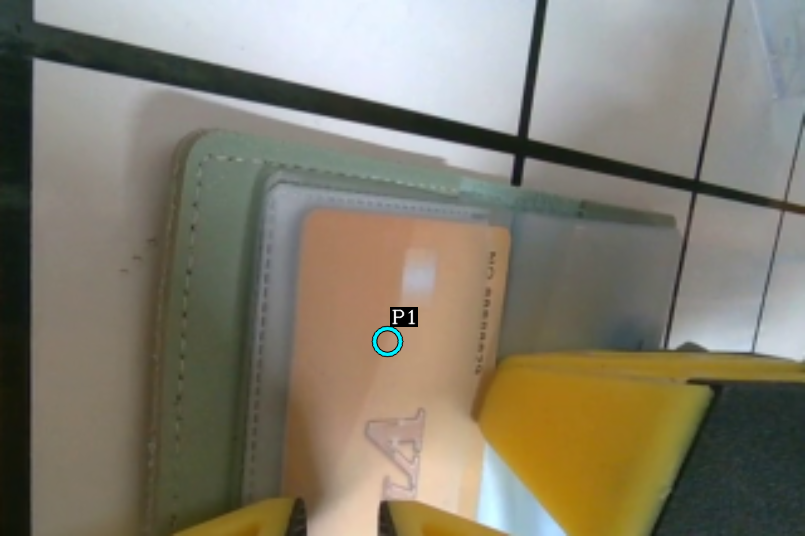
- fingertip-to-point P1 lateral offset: 0.3in to the right
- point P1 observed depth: 4.1in
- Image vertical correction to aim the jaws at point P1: Up
